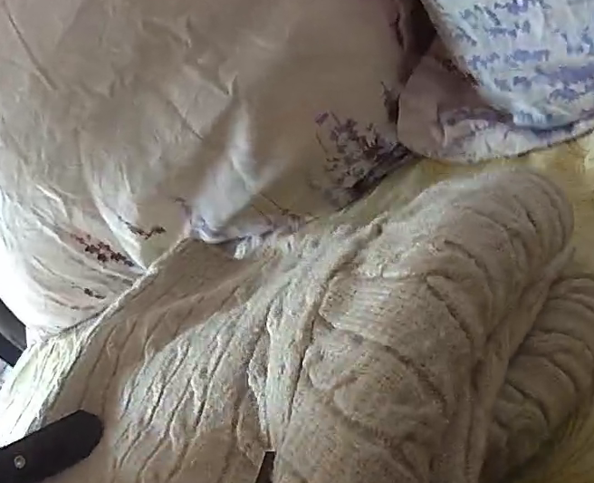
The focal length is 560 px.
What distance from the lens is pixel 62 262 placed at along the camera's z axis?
0.378 m

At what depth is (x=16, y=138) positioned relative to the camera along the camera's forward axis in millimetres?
296

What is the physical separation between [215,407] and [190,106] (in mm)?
157

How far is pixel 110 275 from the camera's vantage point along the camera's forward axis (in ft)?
1.263

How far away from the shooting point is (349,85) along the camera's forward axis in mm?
243

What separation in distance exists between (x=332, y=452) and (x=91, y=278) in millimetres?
340

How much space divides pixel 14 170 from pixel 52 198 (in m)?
0.032

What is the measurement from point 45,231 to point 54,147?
0.081m

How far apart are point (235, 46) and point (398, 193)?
0.326ft

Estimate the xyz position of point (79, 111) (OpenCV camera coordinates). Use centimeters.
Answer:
(-11.5, -7.0, 27.4)

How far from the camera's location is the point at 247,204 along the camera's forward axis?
0.941 ft

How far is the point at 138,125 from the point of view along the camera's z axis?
0.271 meters

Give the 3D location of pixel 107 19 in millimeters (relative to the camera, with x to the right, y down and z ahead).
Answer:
(-90, -106, 238)

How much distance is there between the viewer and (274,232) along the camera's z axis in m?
0.308

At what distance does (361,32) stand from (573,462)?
19.1cm

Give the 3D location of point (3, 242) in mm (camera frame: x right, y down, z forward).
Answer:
(-225, -7, 386)

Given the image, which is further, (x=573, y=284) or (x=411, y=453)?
(x=573, y=284)

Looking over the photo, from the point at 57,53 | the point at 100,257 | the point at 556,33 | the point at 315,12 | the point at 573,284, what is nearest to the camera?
the point at 573,284

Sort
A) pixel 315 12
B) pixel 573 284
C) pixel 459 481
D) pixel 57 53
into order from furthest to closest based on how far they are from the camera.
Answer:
pixel 57 53 → pixel 315 12 → pixel 573 284 → pixel 459 481

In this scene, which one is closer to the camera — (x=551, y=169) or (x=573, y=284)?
(x=573, y=284)

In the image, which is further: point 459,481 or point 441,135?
point 441,135

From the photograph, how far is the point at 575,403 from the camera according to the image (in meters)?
0.115

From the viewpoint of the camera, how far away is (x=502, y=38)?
19.3cm
